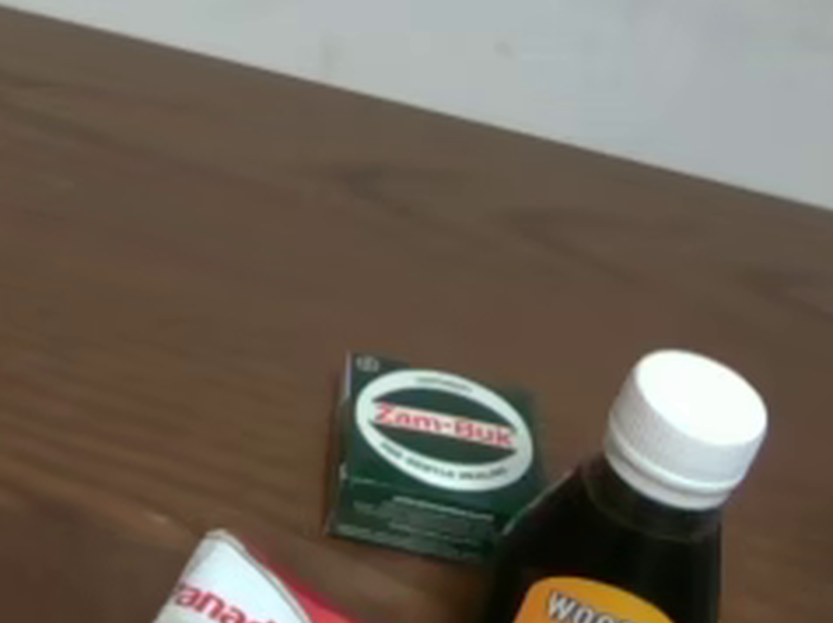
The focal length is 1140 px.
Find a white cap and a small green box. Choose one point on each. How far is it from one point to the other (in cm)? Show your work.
White cap: pixel (691, 407), depth ≈ 23.5 cm
Small green box: pixel (432, 481), depth ≈ 33.0 cm
Offset in the image plane ≈ 5.4 cm
Depth offset = 33.0 − 23.5 = 9.5 cm
Total distance = √(offset in the image plane² + depth offset²) = √(5.4² + 9.5²) = 10.9 cm
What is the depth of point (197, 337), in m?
0.411
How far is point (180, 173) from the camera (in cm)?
50.8
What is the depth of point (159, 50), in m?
0.616
